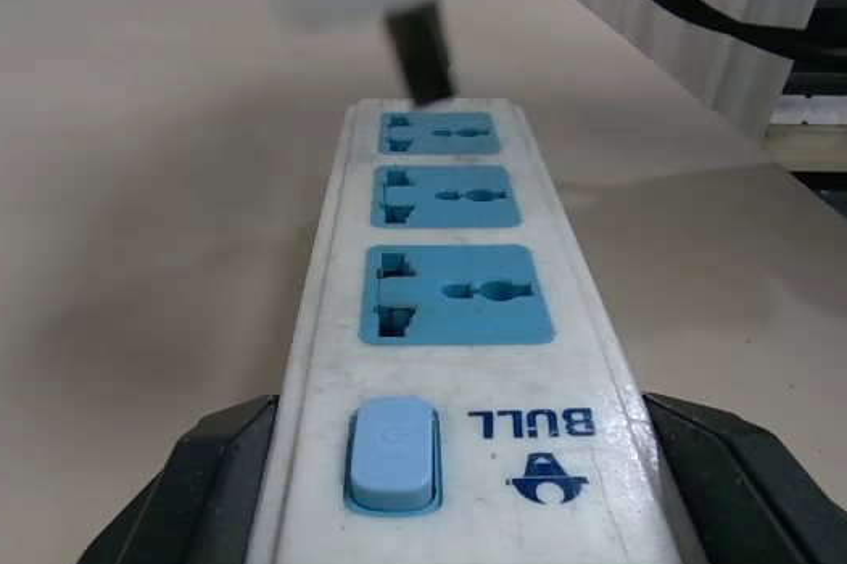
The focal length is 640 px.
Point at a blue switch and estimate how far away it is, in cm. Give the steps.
Location: (395, 453)
Edge pixels: (348, 456), (437, 456)
Size in the image = 437 − 348 = 89 px
Real size ≈ 1.1 cm
Distance from the camera = focal length × real size ÷ size in the image = 640 × 1.1 ÷ 89 = 7.9 cm
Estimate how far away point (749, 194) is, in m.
0.226
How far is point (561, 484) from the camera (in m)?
0.082
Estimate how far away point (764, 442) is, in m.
0.075
